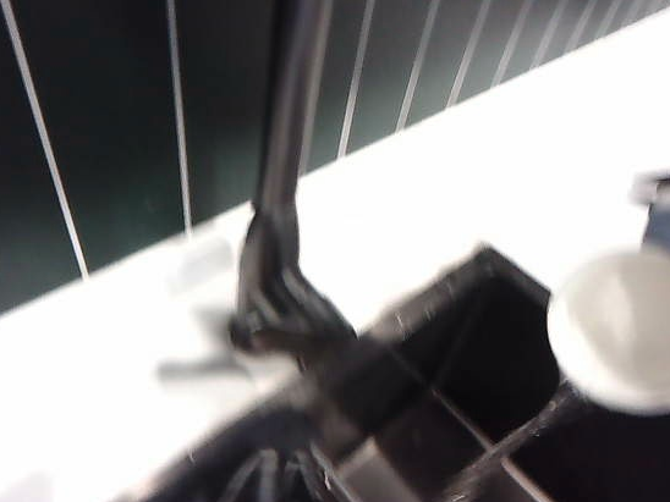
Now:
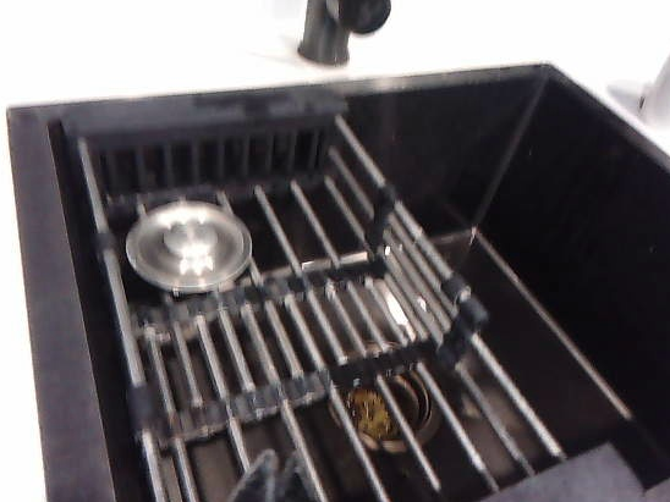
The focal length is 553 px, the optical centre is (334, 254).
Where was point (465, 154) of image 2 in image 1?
[423, 356]
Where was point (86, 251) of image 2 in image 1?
out of view
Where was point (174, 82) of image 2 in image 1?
[100, 479]
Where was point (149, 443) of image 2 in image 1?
out of view
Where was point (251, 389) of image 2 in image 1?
out of view
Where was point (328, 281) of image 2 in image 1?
out of view
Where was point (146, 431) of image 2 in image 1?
out of view
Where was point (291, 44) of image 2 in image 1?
[216, 323]
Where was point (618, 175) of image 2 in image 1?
hidden
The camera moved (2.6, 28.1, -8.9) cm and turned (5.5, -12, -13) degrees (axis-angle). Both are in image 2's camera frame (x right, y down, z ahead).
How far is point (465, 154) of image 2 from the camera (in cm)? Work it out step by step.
Same point in image 1: (423, 356)
Lens distortion: small
With the camera's turn undone = (423, 356) rotated by (-5.5, 12, 13) degrees = (516, 452)
Disparity in y = 452 - 154 = 298 px
Pixels from centre = 452 - 254 = 198 px
Depth = (focal length * move down - pixels from centre * move ahead) / disparity = (553 * 28.1 - 198 * (-8.9)) / 298 = (15539.3 - (-1762.2)) / 298 = 17301.5 / 298 = 58.1 cm
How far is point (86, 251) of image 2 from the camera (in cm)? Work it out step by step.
Same point in image 1: out of view, so can't triangulate
Depth by eye ≈ 32.4 cm
